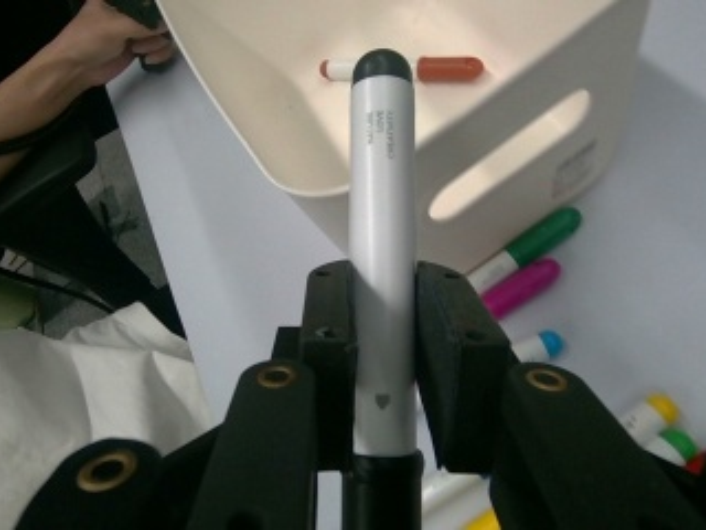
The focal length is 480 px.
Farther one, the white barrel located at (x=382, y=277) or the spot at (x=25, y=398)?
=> The spot at (x=25, y=398)
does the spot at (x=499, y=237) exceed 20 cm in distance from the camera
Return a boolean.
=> True
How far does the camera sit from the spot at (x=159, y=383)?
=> Around 41.6 cm
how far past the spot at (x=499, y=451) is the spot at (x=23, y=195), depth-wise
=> Around 37.5 cm
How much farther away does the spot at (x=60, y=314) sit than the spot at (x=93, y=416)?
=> Around 101.1 cm
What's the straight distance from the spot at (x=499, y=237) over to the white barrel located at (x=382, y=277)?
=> Around 19.3 cm
